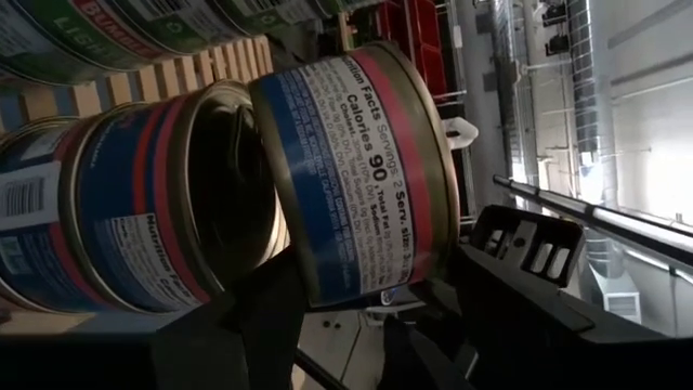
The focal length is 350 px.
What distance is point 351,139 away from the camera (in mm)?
91

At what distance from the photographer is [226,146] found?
0.366 feet

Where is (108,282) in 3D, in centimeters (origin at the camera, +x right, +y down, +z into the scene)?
(-7.4, 2.6, 10.7)

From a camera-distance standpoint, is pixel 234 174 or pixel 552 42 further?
pixel 552 42

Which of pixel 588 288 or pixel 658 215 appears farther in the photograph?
pixel 588 288

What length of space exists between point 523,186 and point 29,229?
443.5cm

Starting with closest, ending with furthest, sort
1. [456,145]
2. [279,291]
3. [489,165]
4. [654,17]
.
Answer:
[279,291] < [456,145] < [654,17] < [489,165]

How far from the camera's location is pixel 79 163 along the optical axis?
0.103 metres

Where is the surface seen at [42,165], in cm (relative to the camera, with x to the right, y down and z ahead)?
(-9.5, -1.0, 10.7)

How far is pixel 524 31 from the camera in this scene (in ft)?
12.412

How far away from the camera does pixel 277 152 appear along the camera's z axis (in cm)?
9.0

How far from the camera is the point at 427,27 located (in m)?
3.459

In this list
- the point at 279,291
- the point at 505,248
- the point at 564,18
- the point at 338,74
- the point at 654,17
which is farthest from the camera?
the point at 564,18

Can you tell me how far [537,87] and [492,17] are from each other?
39.83 inches

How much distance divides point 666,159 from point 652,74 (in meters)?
0.732

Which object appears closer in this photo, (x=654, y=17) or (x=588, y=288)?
(x=654, y=17)

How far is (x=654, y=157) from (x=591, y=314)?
3884 millimetres

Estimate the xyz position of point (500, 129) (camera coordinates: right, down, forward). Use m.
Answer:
(1.835, -0.829, 4.220)

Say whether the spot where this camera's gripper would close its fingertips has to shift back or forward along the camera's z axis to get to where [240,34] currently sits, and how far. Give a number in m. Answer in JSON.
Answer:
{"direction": "forward", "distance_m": 0.021}

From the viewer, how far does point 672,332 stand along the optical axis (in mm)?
3026

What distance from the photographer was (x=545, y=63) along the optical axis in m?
3.749

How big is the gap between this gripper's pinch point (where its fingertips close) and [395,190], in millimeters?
27

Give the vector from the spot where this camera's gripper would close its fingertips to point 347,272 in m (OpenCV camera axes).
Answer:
(-0.011, 0.002, -0.011)

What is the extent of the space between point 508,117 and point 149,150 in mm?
4504

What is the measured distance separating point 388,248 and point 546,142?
174.24 inches

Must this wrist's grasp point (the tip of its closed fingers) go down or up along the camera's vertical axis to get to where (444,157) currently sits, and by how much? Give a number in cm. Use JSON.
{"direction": "up", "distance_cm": 3.0}

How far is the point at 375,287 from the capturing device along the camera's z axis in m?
0.106
